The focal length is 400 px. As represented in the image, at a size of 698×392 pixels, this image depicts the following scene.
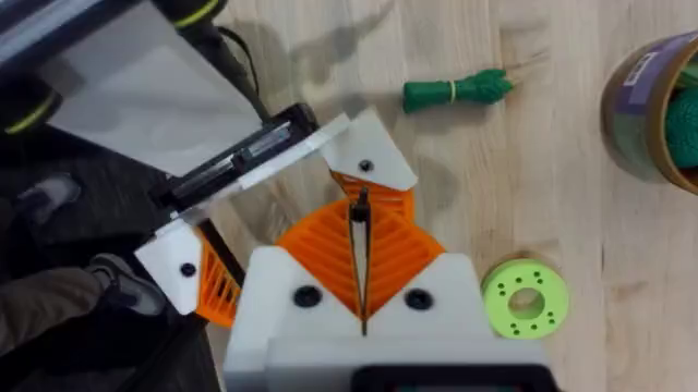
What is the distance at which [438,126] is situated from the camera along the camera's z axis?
1.323ft

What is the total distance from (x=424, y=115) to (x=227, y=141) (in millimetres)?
239

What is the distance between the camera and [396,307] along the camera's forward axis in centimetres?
12.9

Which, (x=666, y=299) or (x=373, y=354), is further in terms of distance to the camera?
(x=666, y=299)

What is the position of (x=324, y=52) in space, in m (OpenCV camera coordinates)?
(-0.029, -0.136, 0.394)

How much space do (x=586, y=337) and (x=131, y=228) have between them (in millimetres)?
1473

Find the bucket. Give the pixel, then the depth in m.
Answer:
(644, 120), 0.314 m

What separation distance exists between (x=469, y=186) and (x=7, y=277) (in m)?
1.813

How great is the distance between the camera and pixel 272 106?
40.8 cm

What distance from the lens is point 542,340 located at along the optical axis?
17.57 inches

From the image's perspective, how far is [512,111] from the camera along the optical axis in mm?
396

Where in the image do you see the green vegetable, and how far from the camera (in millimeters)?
(458, 90), 374 millimeters

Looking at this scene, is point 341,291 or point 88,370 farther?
point 88,370

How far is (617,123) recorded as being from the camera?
0.358 m

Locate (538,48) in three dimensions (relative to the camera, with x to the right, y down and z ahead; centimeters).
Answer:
(17.7, -13.7, 38.2)

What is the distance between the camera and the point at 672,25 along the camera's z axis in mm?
371

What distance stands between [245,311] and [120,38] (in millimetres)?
100

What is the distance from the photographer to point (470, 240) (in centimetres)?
42.6

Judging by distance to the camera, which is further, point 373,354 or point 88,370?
point 88,370
